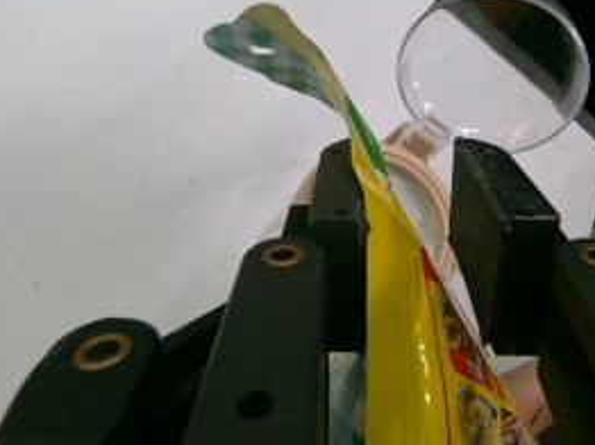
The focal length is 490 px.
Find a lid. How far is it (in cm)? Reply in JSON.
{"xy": [493, 57], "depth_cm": 21.5}
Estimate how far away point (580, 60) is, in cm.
19.3
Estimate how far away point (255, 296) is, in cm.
6.5
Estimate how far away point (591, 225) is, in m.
0.42
